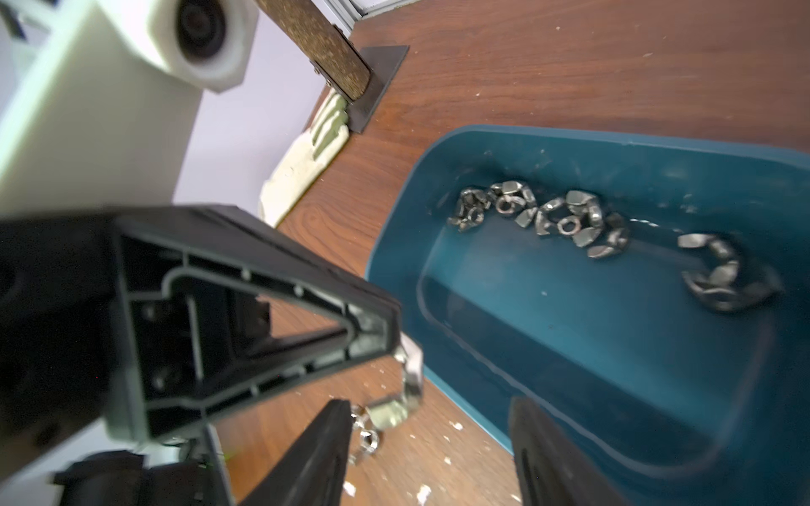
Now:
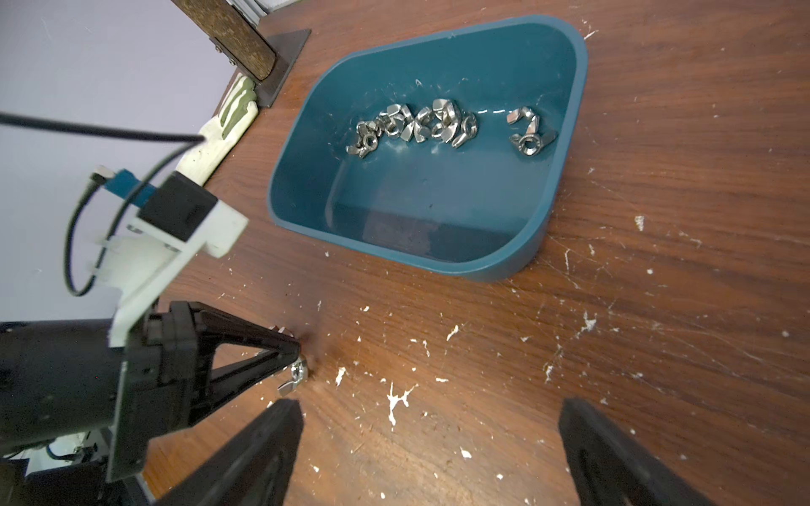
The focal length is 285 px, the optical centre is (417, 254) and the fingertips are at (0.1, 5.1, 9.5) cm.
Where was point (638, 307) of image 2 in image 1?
out of view
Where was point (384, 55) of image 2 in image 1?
[517, 134]
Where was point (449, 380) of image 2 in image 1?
out of view
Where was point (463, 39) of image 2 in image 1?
[647, 149]
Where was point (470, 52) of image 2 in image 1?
[653, 159]
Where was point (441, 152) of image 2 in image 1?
[570, 257]
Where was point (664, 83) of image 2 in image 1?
out of view
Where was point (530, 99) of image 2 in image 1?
[724, 222]
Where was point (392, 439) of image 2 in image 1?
out of view
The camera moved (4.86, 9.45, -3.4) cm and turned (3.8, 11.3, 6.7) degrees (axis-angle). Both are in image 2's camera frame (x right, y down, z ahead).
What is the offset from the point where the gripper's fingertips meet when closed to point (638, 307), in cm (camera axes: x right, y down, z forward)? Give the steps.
Same point in image 1: out of view, so can't triangulate
Depth ≈ 16.5 cm
Right of the camera ≈ 12.8 cm
Down from the camera ≈ 2.8 cm
Offset = (right, down, depth) - fingertips = (12.8, 2.8, 16.5) - (0.1, 5.1, 9.5) = (12.7, -2.3, 7.0) cm
Is that point where the fingertips would close? no
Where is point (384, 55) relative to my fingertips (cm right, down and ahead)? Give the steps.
Same point in image 1: (517, 134)
Lens distortion: small
Without the rotation = (517, 134) rotated by (-3.8, -11.3, -6.7) degrees = (443, 153)
Parallax in y = 153 - 55 = 98 px
Pixels from centre = 153 - 254 = -101 px
Depth = (focal length * move down - pixels from centre * move ahead) / parallax = (285 * 9.45 - (-101) * (-3.4)) / 98 = (2693.25 - 343.4) / 98 = 2349.85 / 98 = 24.0 cm
Right of the camera ≈ -2.8 cm
Down from the camera ≈ -15.8 cm
Offset = (right, down, depth) - fingertips = (-2.8, -15.8, 24.0) - (0.1, 5.1, 9.5) = (-2.9, -20.9, 14.5) cm
Is that point where the fingertips would close? no
